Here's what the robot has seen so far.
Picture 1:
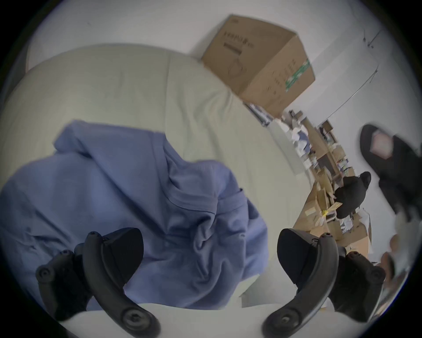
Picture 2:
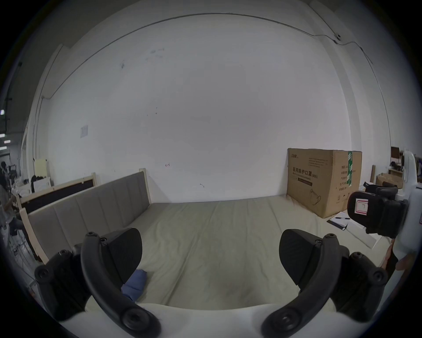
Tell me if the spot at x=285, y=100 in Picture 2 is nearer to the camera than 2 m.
yes
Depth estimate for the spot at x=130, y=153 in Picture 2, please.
1.166 m
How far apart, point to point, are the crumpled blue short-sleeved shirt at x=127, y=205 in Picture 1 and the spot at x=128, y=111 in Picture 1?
0.173 m
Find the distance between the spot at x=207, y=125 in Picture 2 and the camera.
1.129 m
